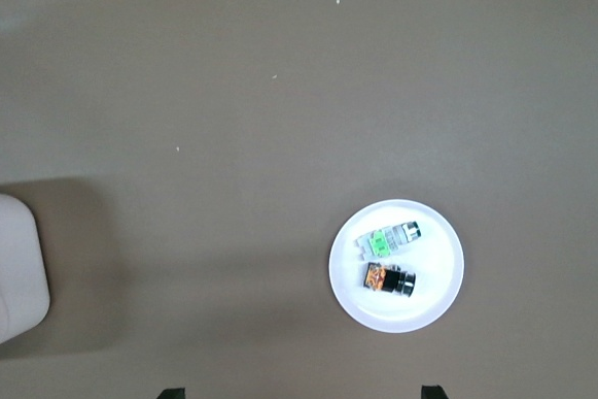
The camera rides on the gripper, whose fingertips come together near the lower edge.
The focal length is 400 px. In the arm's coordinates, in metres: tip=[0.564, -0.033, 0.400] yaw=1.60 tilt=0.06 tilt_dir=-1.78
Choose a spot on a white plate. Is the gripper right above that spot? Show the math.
White plate: at (433, 257)
Going straight down, the gripper lands at: (335, 263)
Error right in the picture: about 0.138 m
Error up in the picture: about 0.006 m
Picture right, in the arm's axes = (cos(yaw), sin(yaw)) = (cos(1.60), sin(1.60)) = (-0.029, 1.000)
Picture up, in the arm's axes = (-sin(yaw), cos(yaw)) = (-1.000, -0.029)
Move = error right * picture right + error up * picture up = 0.138 * (-0.029, 1.000) + 0.006 * (-1.000, -0.029) = (-0.010, 0.138) m
New position = tip + move = (0.564, -0.033) + (-0.010, 0.138) = (0.554, 0.105) m
Distance to move = sqrt((-0.010)^2 + 0.138^2) = 0.138 m
Lined up (within 0.02 m)? 0.138 >= 0.02, so no
